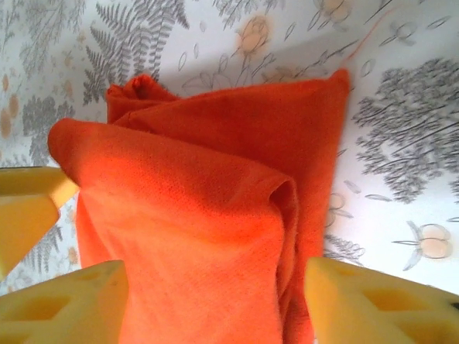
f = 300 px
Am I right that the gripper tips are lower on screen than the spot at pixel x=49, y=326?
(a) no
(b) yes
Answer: a
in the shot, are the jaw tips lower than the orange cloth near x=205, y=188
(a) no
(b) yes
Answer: b
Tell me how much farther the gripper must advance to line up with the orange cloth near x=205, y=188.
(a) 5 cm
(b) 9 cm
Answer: a
